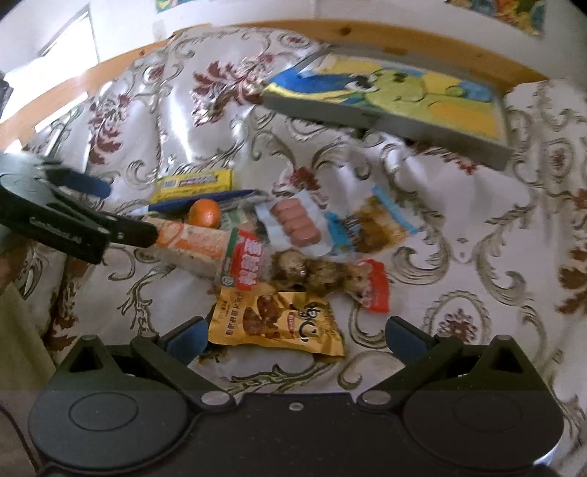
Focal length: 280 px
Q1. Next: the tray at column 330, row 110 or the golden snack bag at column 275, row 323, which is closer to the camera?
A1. The golden snack bag is in front.

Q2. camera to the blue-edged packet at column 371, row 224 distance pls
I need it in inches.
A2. I'd estimate 10.9 in.

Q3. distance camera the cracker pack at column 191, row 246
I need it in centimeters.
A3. The depth is 23.2 cm.

